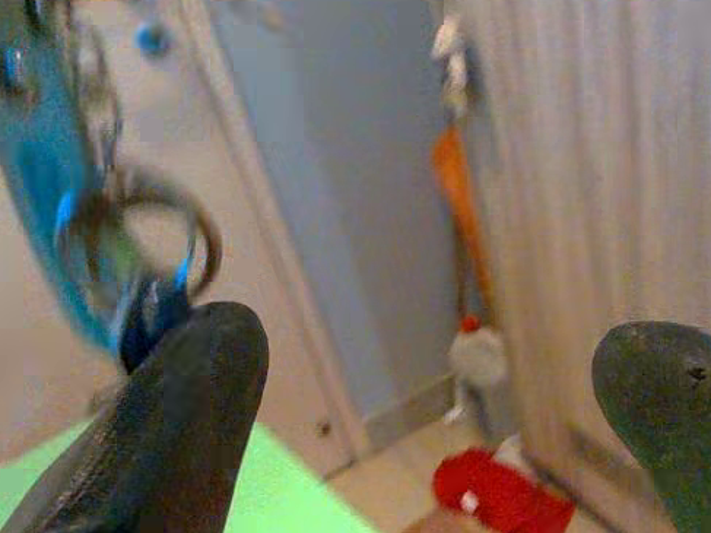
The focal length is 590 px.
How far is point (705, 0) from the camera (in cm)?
43.3
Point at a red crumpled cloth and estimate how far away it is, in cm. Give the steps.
Location: (504, 498)
Edge pixels: (485, 528), (517, 469)
Span in the image = sqrt((517 - 485)^2 + (528 - 469)^2) = 67 px
Real span ≈ 11.9 cm
Depth = focal length * real span / span in the image = 590 * 11.9 / 67 = 104.8 cm
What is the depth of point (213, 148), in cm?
95.7
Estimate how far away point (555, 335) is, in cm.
81.7
